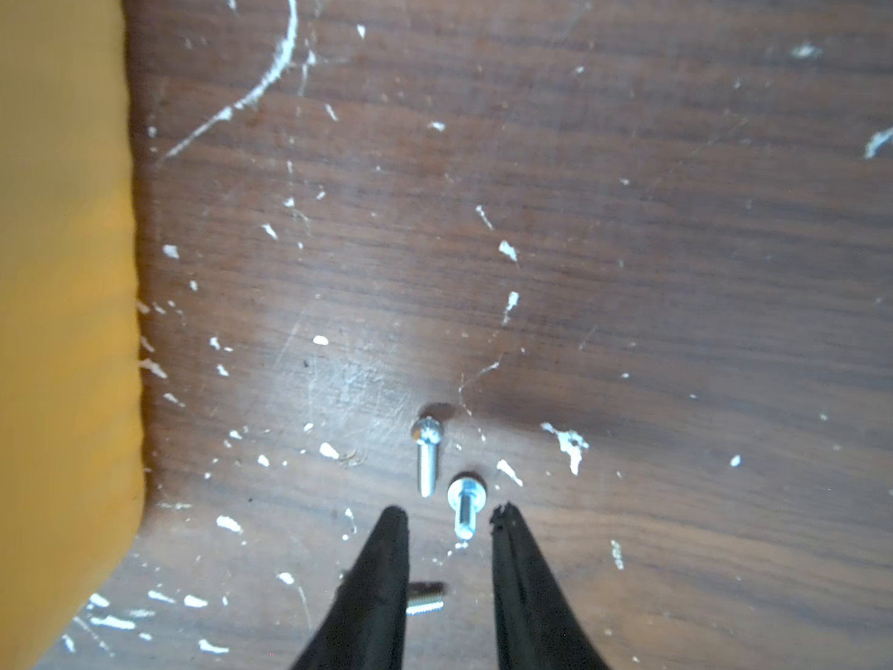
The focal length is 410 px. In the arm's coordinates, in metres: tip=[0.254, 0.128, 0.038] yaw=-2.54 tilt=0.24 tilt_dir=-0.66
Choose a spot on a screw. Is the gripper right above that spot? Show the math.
Screw: at (465, 494)
Where the gripper would land: (453, 452)
Error right in the image ≈ 0.004 m
Error up in the image ≈ -0.011 m
Image right, in the arm's axes = (cos(yaw), sin(yaw)) = (cos(-2.54), sin(-2.54)) = (-0.824, -0.566)
Image up, in the arm's axes = (-sin(yaw), cos(yaw)) = (0.566, -0.824)
Move = error right × image right + error up × image up = 0.004 × (-0.824, -0.566) + (-0.011) × (0.566, -0.824) = (-0.010, 0.007) m
Goal = tip + move = (0.254, 0.128) + (-0.010, 0.007) = (0.244, 0.135) m
Length of the move = √((-0.010)² + 0.007²) = 0.012 m
Lined up (within 0.02 m)? 0.012 < 0.02, so yes
